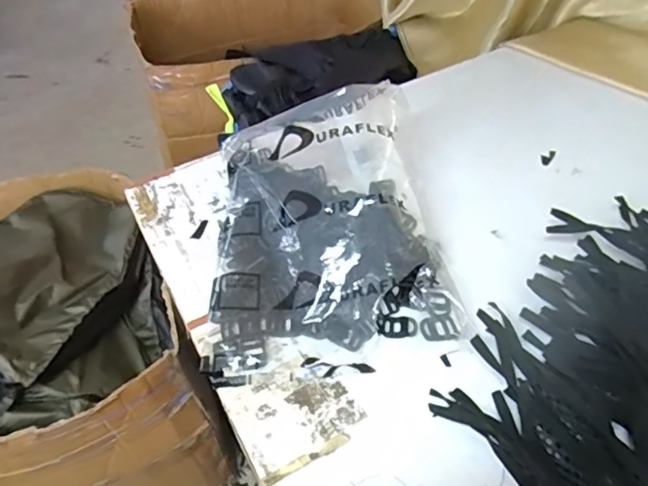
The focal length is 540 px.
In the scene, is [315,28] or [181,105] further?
[315,28]

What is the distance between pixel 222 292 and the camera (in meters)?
0.578

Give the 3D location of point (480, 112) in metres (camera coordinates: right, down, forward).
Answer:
(0.233, -0.195, 0.799)

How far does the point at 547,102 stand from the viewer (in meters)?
0.807

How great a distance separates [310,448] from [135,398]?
0.422m

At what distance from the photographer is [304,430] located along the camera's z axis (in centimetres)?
49.5

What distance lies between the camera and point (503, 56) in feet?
2.995

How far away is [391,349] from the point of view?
1.780ft

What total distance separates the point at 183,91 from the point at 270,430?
3.280 feet

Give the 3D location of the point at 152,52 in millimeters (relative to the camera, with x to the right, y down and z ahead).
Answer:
(-537, -598, 1676)

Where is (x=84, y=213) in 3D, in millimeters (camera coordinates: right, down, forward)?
(-483, -60, 1078)

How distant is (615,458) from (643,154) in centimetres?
45.2

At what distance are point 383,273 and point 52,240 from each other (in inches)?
27.09

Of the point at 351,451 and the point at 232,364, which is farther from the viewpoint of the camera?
the point at 232,364

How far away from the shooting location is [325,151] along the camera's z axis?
70.1cm

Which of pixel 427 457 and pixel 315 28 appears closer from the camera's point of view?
pixel 427 457

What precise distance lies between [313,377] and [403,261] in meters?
0.146

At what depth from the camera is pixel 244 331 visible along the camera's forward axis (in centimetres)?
56.0

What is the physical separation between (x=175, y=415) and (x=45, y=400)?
200 mm

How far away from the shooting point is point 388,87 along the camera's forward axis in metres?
0.655

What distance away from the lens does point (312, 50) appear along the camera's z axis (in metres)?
1.106

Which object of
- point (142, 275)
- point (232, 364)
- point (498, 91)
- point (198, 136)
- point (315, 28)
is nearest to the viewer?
point (232, 364)

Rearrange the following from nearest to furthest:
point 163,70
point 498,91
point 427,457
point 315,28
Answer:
point 427,457 < point 498,91 < point 163,70 < point 315,28
